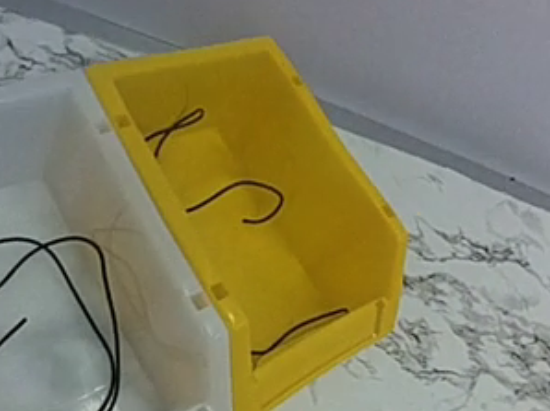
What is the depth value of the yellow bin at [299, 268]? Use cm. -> 37.3 centimetres
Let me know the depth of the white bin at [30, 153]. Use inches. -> 11.7 inches
